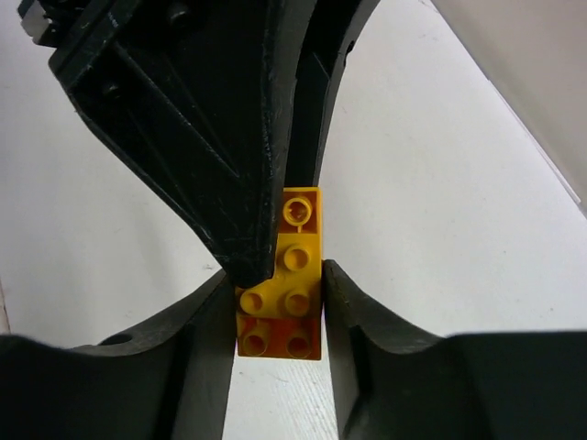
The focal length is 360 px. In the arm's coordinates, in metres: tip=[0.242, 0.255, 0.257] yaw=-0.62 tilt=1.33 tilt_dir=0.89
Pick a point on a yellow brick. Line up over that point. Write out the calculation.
Yellow brick: at (295, 266)
Where the gripper would land: (282, 269)
Offset right in the picture ≈ 0.000 m
Offset up in the picture ≈ -0.007 m
Picture right, in the arm's axes = (cos(yaw), sin(yaw)) = (cos(-0.62), sin(-0.62)) = (0.814, -0.581)
Picture up, in the arm's axes = (-sin(yaw), cos(yaw)) = (0.581, 0.814)
Move = offset right × picture right + offset up × picture up = 0.000 × (0.814, -0.581) + (-0.007) × (0.581, 0.814) = (-0.004, -0.006) m
New position = tip + move = (0.242, 0.255) + (-0.004, -0.006) = (0.238, 0.249) m
Length of the move = √((-0.004)² + (-0.006)²) = 0.007 m
Lined up already (within 0.02 m)? 0.007 < 0.02, so yes
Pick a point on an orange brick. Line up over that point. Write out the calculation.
Orange brick: at (278, 339)
Where the gripper would land: (282, 269)
Offset right in the picture ≈ -0.003 m
Offset up in the picture ≈ -0.029 m
Picture right, in the arm's axes = (cos(yaw), sin(yaw)) = (cos(-0.62), sin(-0.62)) = (0.814, -0.581)
Picture up, in the arm's axes = (-sin(yaw), cos(yaw)) = (0.581, 0.814)
Move = offset right × picture right + offset up × picture up = -0.003 × (0.814, -0.581) + (-0.029) × (0.581, 0.814) = (-0.019, -0.022) m
New position = tip + move = (0.242, 0.255) + (-0.019, -0.022) = (0.223, 0.233) m
Length of the move = √((-0.019)² + (-0.022)²) = 0.029 m
Lined up already (within 0.02 m)? 0.029 ≥ 0.02, so no
